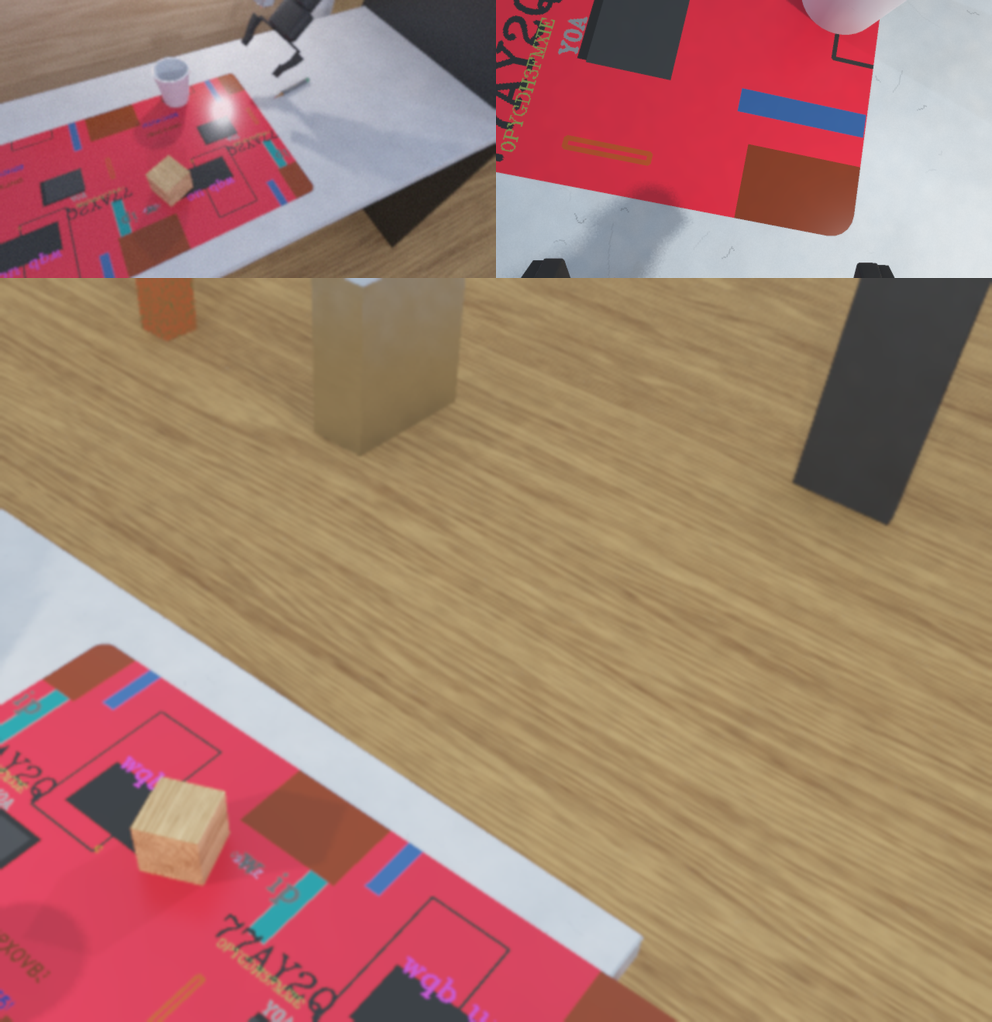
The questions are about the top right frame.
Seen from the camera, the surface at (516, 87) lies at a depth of 22.5 centimetres.
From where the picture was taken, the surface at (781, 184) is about 23.2 centimetres away.
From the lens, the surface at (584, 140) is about 22.4 centimetres away.
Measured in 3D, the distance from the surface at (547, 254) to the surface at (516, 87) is 9.4 centimetres.
